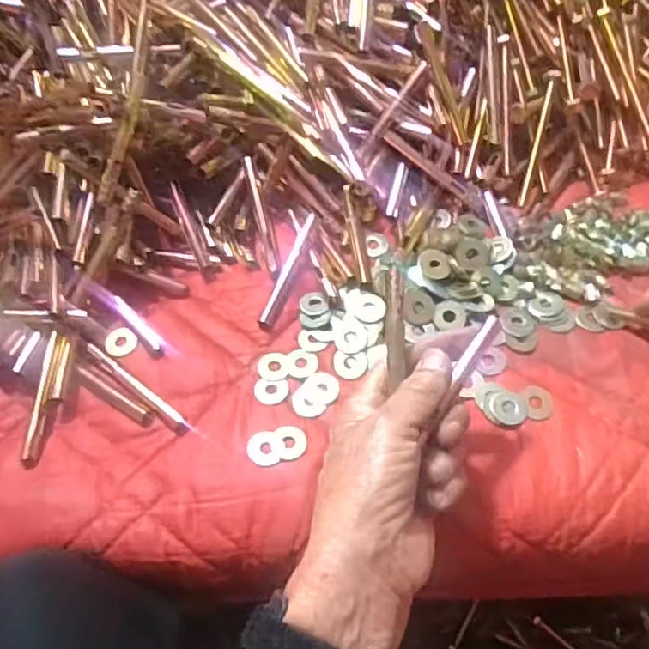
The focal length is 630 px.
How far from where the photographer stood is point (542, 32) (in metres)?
0.49

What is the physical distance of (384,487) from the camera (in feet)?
0.91

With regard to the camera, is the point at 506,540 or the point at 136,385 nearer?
the point at 506,540

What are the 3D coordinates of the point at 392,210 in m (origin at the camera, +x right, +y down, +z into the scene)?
(0.050, -0.084, 0.467)

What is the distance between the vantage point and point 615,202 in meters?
0.47

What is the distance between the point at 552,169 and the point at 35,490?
43.1 centimetres

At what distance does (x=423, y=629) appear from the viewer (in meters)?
0.64

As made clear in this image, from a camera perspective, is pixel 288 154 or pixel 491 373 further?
pixel 288 154

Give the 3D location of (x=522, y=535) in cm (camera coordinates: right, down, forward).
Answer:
(11.3, 12.0, 36.0)

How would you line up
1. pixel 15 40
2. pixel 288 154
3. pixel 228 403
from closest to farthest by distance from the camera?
pixel 228 403
pixel 288 154
pixel 15 40

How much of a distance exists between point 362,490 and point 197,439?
15.2 centimetres

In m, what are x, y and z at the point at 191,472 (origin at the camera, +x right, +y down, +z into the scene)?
(-0.080, 0.089, 0.380)

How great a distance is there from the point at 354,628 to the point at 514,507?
0.450 feet

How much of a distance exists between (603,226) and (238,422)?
294 mm

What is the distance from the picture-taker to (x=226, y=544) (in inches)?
14.14

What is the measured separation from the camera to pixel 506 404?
39.2 cm

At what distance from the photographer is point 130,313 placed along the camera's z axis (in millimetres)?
433

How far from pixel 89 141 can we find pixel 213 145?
8.9 cm

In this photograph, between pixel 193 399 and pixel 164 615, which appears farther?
pixel 193 399

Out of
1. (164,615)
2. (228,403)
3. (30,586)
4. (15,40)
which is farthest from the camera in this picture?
(15,40)

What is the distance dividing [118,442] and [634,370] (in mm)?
328

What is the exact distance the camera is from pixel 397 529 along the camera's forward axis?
0.28 metres

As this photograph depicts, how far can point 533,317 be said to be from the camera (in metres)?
0.42
